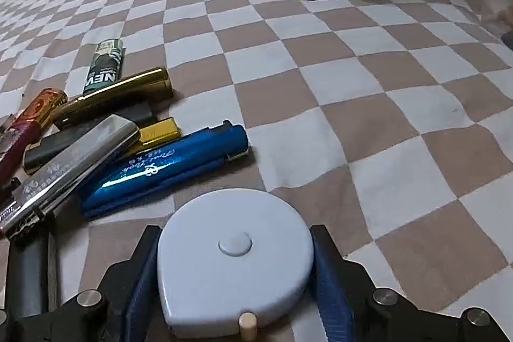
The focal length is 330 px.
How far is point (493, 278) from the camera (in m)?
0.078
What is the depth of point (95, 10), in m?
0.335
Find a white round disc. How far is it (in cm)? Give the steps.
Pixel: (237, 250)
Edge pixels: (157, 269), (313, 253)
Size in pixels = sqrt((313 - 157)^2 + (269 - 253)^2) = 157 px
True size ≈ 4.7 cm
Distance = focal length * true size / size in pixels = 330 * 4.7 / 157 = 9.9 cm
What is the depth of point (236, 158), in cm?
14.6
